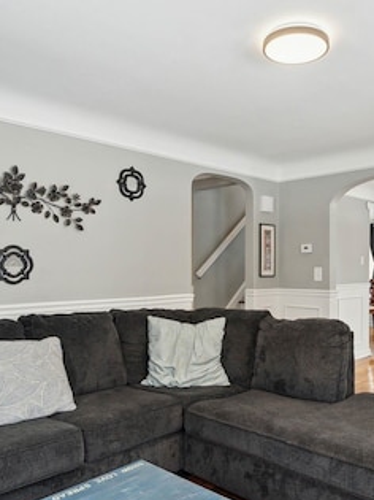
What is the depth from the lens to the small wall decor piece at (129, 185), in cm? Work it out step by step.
Opposite edges: (131, 166), (131, 201)
Real size across the line of sight: about 28.1 cm
Apparent size = 201 - 166 = 35 px
Focal length: about 460 px
Depth = focal length * real size / apparent size = 460 * 28.1 / 35 = 369.3 cm
